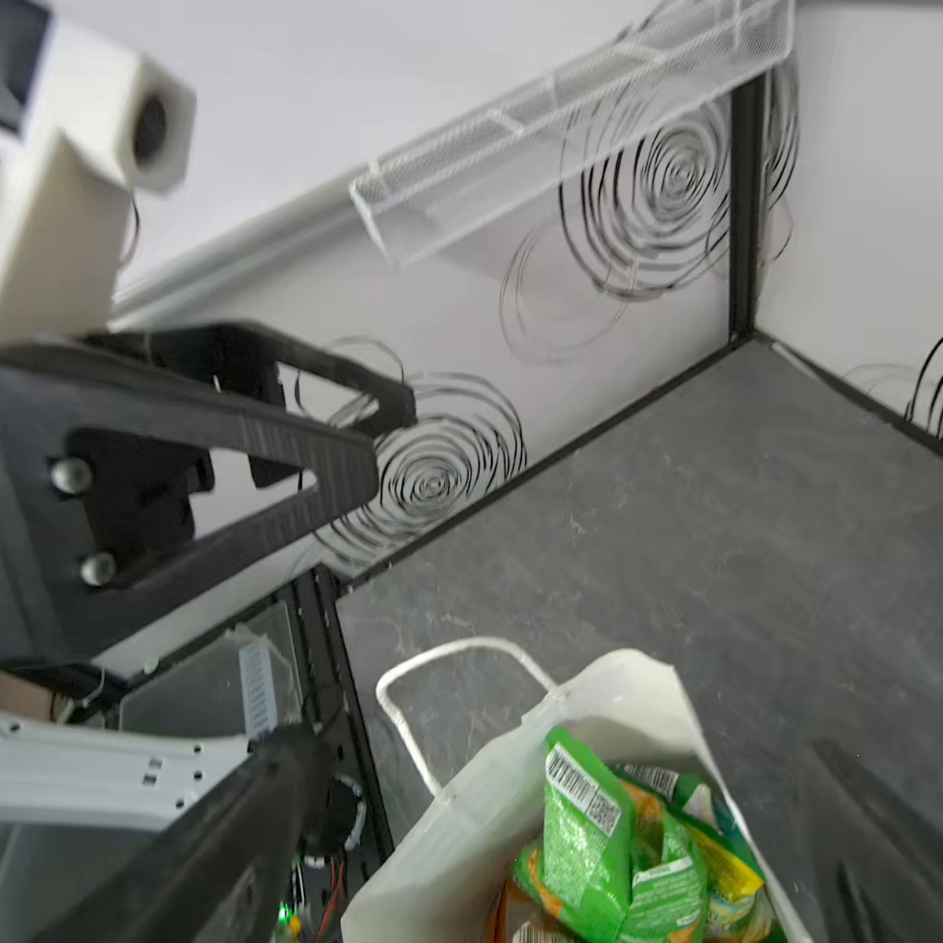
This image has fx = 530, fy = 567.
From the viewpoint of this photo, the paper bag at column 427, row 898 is 0.302 metres away.
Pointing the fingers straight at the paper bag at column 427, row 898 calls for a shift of 0.069 metres left and 0.252 metres down.
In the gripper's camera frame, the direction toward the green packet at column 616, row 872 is down.
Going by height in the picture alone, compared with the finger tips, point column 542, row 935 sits lower.
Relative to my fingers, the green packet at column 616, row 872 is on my right.
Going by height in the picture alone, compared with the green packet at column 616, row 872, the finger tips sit higher.
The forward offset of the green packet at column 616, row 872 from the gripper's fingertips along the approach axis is 0.094 metres.
